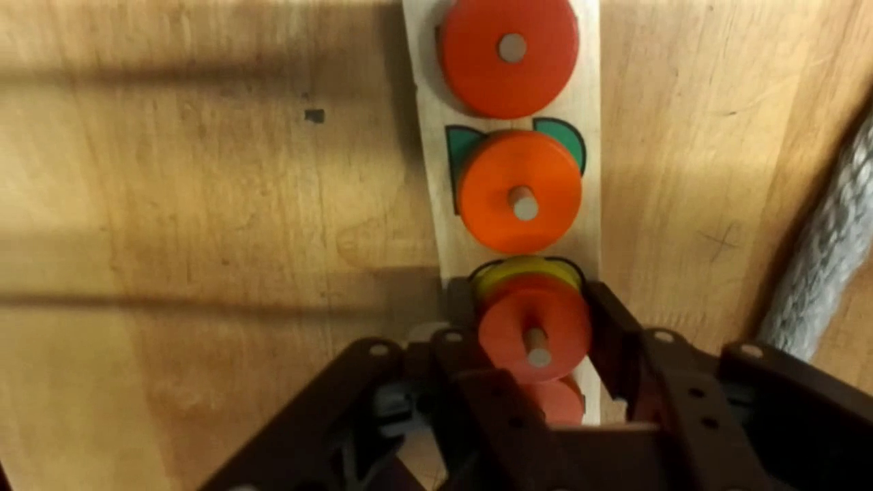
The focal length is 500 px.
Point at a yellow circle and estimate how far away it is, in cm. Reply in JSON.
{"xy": [525, 267], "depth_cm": 15.4}
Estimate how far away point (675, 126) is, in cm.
15.8
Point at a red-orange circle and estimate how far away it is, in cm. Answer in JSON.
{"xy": [501, 340], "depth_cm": 14.9}
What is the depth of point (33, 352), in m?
0.197
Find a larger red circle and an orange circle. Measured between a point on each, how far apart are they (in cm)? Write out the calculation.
Larger red circle: at (477, 75), depth ≈ 12.6 cm
Orange circle: at (553, 163), depth ≈ 13.5 cm
Offset across the image ≈ 3.0 cm
Depth offset = 13.5 − 12.6 = 0.9 cm
Total distance = √(offset across the image² + depth offset²) = √(3.0² + 0.9²) = 3.1 cm
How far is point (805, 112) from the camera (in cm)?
15.6
